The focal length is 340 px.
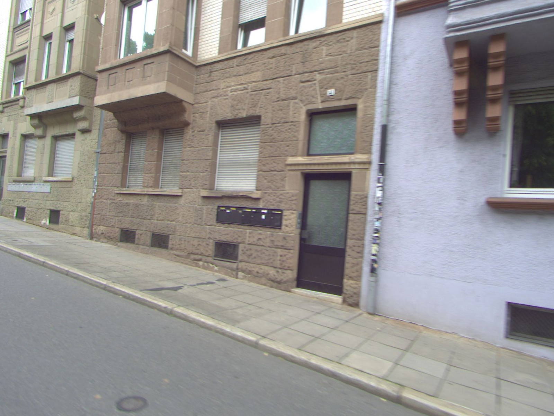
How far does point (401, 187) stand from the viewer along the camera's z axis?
582 cm

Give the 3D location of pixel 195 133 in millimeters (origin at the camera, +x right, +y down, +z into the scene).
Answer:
(-2029, -1782, 8672)

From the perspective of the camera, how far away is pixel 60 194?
12283 mm

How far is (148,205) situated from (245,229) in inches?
137

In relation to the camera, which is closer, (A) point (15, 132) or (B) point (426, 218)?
(B) point (426, 218)

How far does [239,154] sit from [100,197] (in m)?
5.45

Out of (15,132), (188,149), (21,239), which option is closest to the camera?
(188,149)

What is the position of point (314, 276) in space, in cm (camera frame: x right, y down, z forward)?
(74, 130, 670)

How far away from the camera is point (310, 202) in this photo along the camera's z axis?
6.99 metres

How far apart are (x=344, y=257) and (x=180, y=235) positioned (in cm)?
435

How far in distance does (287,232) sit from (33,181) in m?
11.6

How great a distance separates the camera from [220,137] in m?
8.48

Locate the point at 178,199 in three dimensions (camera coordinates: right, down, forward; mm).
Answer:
(-2515, -214, 8858)

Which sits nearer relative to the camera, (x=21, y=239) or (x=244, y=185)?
(x=244, y=185)

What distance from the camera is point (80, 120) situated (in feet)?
37.9

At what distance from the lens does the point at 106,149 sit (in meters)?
10.9

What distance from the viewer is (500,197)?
15.8 feet

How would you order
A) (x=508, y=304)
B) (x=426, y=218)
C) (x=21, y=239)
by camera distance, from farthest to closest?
(x=21, y=239), (x=426, y=218), (x=508, y=304)

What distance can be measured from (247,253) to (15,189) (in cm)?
1221

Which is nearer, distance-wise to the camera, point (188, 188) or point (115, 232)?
point (188, 188)

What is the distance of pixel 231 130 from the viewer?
8339 mm

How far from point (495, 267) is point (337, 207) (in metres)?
2.75

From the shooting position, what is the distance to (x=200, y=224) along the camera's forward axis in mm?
8354
